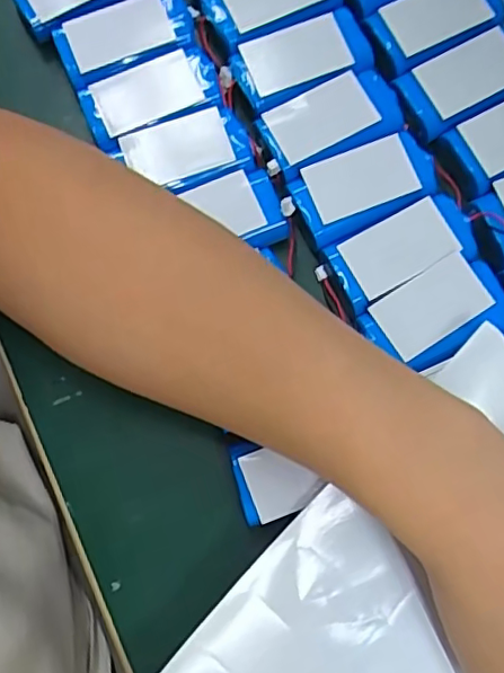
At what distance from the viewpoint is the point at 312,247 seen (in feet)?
1.015

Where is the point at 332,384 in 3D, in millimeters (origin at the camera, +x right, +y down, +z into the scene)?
(28, 17, 226)

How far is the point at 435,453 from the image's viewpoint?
22.1 centimetres

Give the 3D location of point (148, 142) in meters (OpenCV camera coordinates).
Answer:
(-0.052, -0.098, 0.323)

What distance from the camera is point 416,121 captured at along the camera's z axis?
1.028 feet

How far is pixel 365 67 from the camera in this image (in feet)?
1.038

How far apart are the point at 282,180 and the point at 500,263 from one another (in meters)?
0.110

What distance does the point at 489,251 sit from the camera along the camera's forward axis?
301 millimetres

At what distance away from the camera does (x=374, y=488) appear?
8.92 inches

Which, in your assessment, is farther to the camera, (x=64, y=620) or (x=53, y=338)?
(x=64, y=620)

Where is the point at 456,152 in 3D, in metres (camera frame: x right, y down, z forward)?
(0.098, -0.089, 0.309)

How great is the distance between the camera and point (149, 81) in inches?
12.43

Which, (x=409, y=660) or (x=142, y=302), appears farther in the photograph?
(x=409, y=660)

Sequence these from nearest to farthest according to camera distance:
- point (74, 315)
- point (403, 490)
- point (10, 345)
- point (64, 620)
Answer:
point (403, 490) < point (74, 315) < point (10, 345) < point (64, 620)

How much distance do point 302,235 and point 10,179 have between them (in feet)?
0.437

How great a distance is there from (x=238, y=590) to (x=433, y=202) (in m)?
0.195

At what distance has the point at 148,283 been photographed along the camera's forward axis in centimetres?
23.1

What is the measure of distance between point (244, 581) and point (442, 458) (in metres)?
0.101

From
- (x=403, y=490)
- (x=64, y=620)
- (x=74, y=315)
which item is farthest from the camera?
(x=64, y=620)

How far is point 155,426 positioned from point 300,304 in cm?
11.1

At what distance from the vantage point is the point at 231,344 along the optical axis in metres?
0.227

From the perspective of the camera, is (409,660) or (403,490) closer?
(403,490)

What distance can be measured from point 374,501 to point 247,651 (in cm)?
9.1
